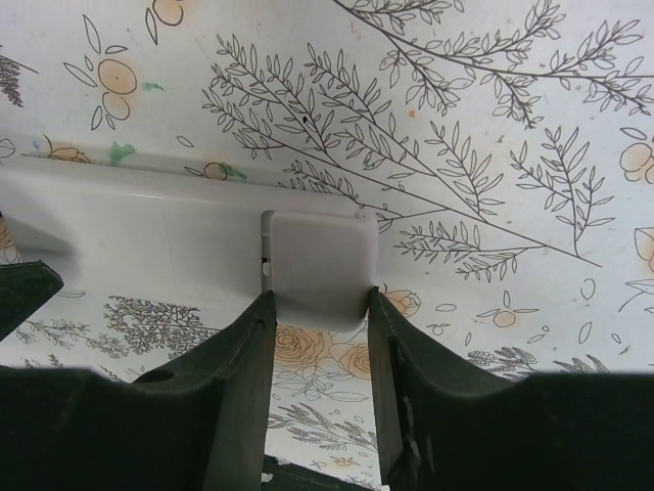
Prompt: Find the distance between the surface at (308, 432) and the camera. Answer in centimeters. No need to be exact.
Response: I'd say 24 cm.

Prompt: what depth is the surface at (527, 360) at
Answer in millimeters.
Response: The depth is 183 mm.

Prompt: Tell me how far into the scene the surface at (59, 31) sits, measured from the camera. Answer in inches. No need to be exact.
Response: Close to 5 in.

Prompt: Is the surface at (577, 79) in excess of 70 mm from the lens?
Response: Yes.

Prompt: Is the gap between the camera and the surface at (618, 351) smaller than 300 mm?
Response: Yes.

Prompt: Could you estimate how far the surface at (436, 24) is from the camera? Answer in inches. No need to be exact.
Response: Maybe 4 in.

